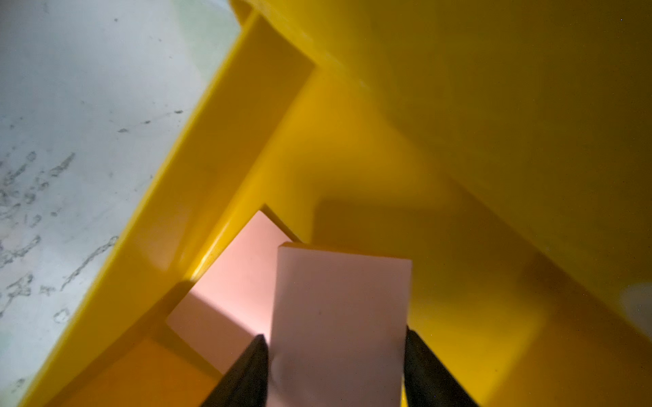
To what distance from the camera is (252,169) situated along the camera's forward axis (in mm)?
122

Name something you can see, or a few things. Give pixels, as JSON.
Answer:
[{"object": "pink sticky note", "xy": [341, 310]}]

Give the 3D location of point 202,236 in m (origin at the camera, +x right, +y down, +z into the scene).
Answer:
(-0.064, 0.012, 0.116)

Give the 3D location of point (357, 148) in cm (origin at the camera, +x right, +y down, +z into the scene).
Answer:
(1.5, -3.2, 12.5)

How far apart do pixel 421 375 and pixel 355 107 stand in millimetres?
114

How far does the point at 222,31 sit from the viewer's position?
0.122 m

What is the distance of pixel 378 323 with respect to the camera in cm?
8.7

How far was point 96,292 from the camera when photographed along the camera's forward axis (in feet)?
0.228

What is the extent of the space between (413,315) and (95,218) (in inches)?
7.16

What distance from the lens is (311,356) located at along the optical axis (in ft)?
0.280

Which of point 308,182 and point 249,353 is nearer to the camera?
point 249,353

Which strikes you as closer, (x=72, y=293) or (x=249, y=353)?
(x=249, y=353)

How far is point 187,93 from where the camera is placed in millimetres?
123

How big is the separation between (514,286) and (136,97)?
23.1 cm

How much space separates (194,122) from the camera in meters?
0.065

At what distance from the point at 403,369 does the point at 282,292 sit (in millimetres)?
52

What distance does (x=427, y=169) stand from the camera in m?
0.128
